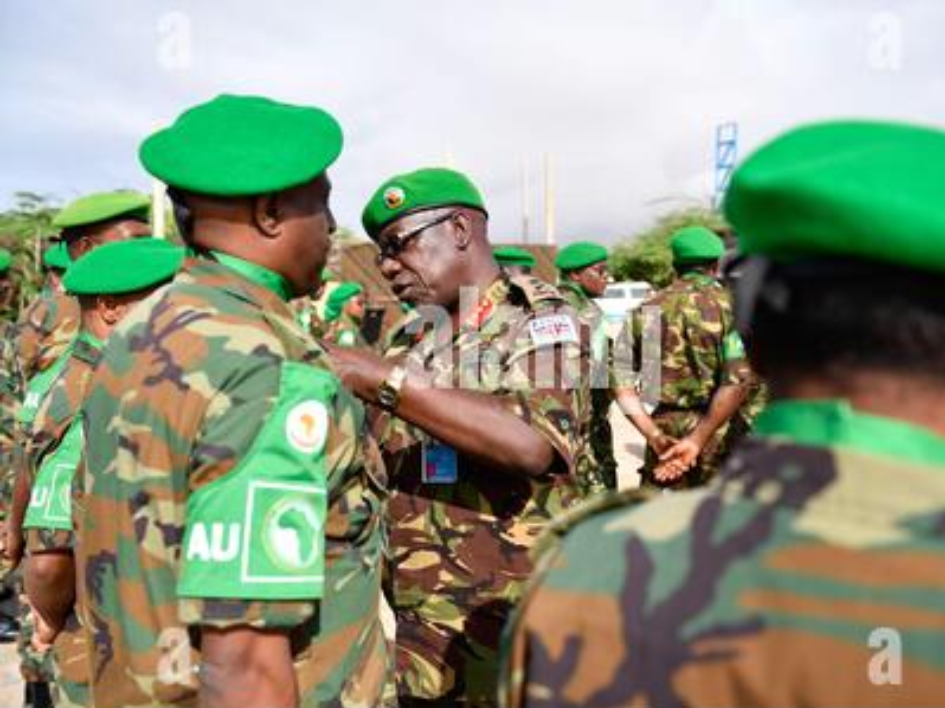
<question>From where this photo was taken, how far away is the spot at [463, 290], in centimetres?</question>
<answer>260.6 cm</answer>
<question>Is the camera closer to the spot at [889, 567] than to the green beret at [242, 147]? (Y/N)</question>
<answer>Y</answer>
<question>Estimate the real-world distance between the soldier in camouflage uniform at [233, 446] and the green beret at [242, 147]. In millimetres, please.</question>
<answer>402 mm</answer>
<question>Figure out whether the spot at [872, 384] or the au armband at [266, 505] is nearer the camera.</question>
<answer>the spot at [872, 384]</answer>
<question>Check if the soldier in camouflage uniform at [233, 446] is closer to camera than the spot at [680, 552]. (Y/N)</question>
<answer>N</answer>
